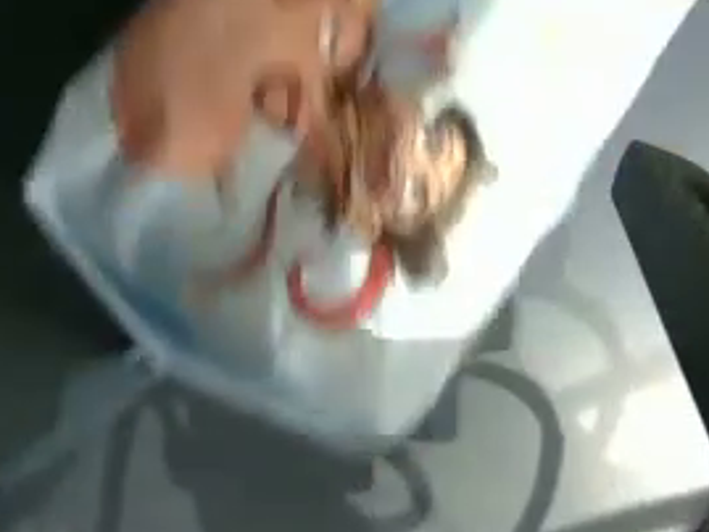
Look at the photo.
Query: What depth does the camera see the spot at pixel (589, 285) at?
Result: 22.2 cm
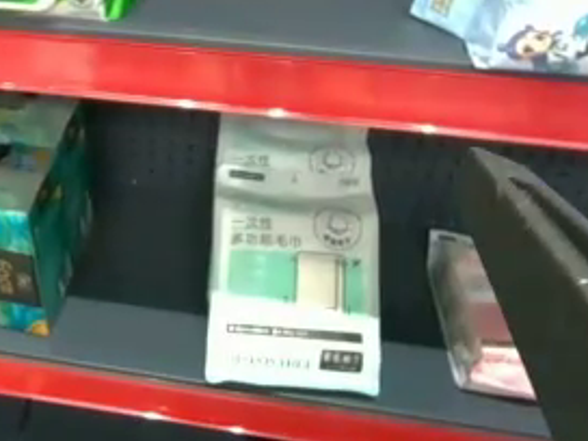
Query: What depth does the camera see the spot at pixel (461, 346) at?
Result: 82.4 cm
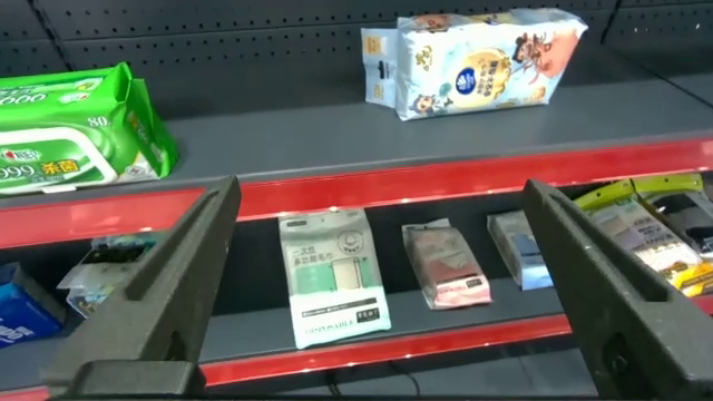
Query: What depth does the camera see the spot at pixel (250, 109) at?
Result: 51.0 cm
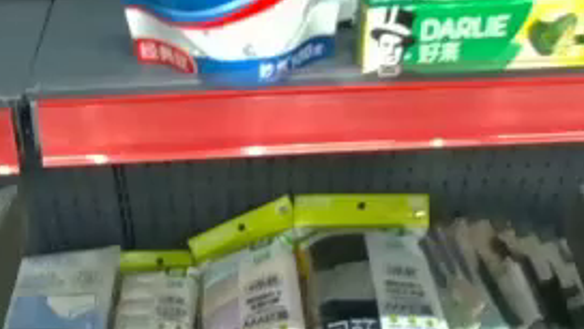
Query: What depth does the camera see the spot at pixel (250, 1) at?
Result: 41.1 cm
